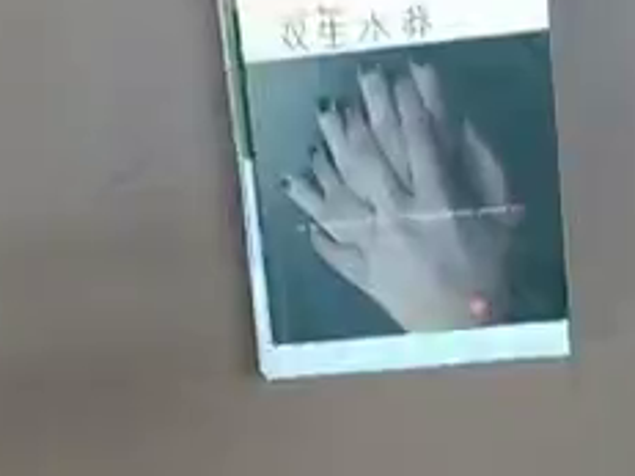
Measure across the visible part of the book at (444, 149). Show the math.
Physical size ≈ 17.2 cm
Opposite edges: (240, 165), (555, 141)
Apparent size = √((555 - 240)² + (165 - 141)²) = 316 px
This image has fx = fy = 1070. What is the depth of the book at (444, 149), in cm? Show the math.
Distance = focal length · physical size / apparent size = 1070 · 17.2 / 316 = 58.2 cm
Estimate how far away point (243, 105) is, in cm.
59.9
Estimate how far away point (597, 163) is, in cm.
63.1
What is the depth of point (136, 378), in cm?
65.6
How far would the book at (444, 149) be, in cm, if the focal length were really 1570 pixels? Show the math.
Distance = focal length · physical size / apparent size = 1570 · 17.2 / 316 = 85.5 cm
